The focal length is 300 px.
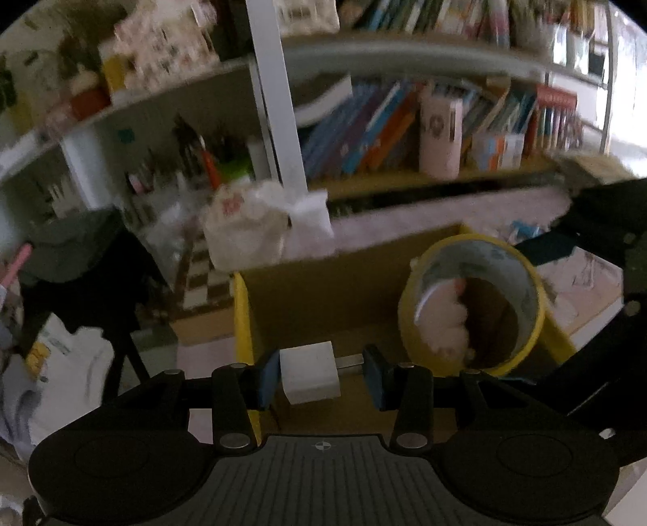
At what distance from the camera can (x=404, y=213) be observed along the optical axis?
538mm

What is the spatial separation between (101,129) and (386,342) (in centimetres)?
75.1

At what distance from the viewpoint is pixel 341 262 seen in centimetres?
28.7

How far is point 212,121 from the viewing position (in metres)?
0.61

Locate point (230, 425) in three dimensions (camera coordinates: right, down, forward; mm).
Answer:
(-23, 36, 65)

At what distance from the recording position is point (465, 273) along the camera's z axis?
19.4cm

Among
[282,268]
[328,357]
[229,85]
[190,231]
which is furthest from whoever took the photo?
[229,85]

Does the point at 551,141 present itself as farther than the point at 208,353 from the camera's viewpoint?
Yes

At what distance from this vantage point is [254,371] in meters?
0.10

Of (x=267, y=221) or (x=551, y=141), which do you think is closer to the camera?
(x=267, y=221)

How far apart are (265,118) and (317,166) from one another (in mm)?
161

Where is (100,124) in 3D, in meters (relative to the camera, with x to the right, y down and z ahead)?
(-0.529, -0.364, 0.492)

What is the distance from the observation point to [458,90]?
19.87 inches

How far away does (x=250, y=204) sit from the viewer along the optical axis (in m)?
0.33

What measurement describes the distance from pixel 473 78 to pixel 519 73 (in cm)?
24.7

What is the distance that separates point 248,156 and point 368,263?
416mm

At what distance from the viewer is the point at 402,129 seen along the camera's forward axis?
532 mm
